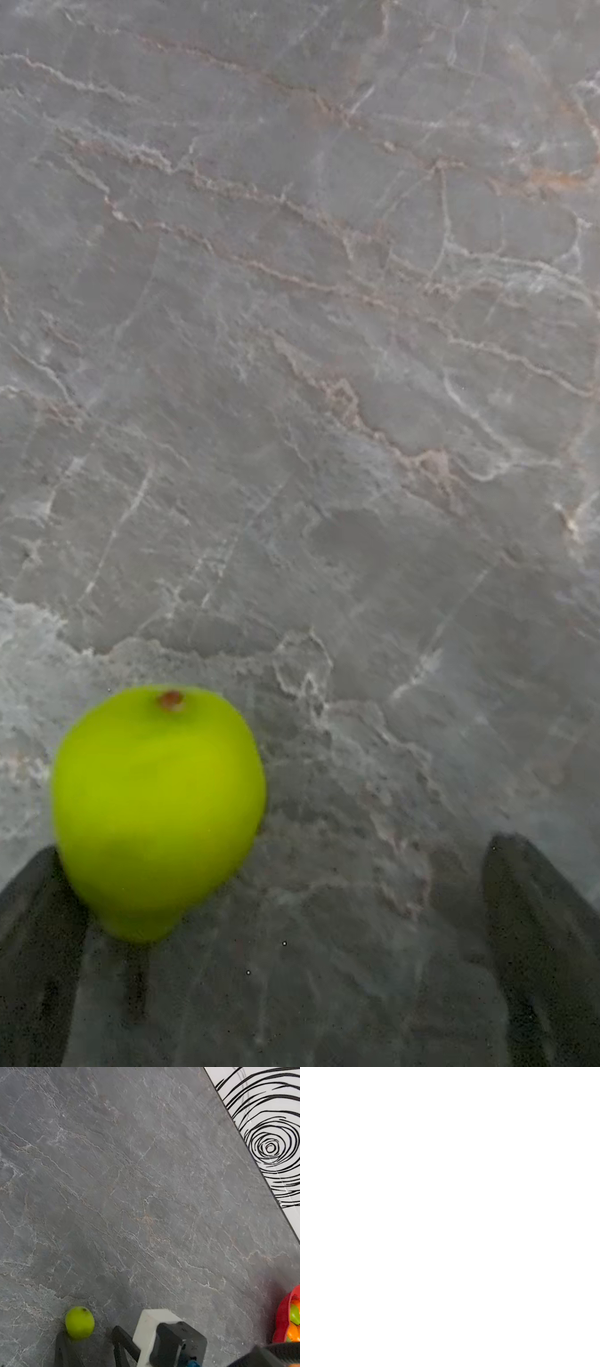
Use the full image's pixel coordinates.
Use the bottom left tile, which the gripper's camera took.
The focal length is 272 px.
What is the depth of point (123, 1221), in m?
0.35
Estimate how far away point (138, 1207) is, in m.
0.37
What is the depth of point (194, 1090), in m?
0.47
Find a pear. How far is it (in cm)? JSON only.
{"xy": [80, 1323], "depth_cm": 27.4}
